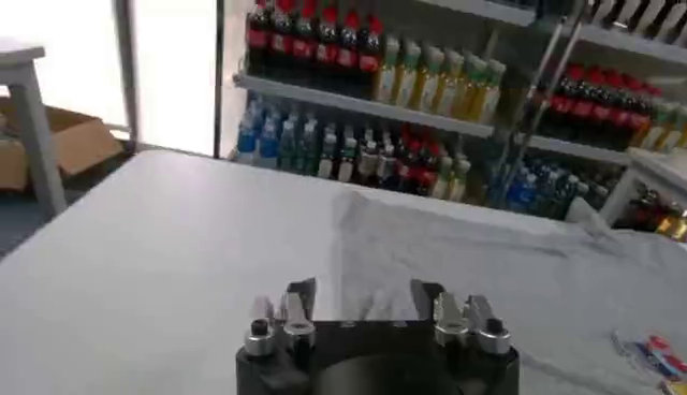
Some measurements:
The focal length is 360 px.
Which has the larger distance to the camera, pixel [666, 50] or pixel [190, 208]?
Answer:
It's pixel [666, 50].
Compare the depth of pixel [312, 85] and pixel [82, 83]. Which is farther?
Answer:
That would be pixel [82, 83].
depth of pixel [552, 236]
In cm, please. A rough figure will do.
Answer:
Pixel [552, 236] sits about 49 centimetres away.
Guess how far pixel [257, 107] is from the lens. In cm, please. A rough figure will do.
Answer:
Close to 136 centimetres.
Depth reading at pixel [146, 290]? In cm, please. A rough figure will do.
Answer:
Close to 28 centimetres.
